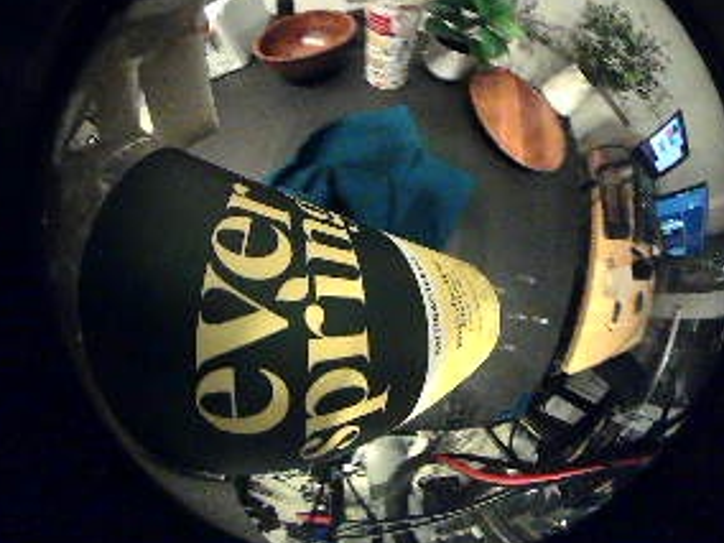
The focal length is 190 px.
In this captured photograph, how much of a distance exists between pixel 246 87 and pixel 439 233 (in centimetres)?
49.8

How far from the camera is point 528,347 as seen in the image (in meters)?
0.29

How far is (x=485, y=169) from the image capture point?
0.26 meters

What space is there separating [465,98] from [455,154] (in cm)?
15.3

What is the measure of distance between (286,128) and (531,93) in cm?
54.9

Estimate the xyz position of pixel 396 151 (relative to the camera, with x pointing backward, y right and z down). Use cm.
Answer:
(-25.2, 4.9, -18.4)

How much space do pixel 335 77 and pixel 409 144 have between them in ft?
0.71

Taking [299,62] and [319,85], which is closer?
[299,62]

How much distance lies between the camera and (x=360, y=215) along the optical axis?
25.2 cm

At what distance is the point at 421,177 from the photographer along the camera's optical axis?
0.837 feet

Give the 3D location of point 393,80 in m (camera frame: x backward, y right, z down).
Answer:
(-0.217, 0.041, -0.324)

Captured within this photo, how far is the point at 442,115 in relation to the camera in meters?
0.25

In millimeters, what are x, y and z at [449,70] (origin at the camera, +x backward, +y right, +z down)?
(-189, 146, -354)

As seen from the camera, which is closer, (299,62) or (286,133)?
(299,62)

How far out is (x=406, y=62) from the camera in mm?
178

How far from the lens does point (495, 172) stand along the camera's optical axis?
258 mm

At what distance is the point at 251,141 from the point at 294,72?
14.3 centimetres

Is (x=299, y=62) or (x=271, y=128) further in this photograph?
(x=271, y=128)

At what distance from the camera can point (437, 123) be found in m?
0.25

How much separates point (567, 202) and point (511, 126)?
0.762 ft

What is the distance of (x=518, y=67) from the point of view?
19.3 centimetres
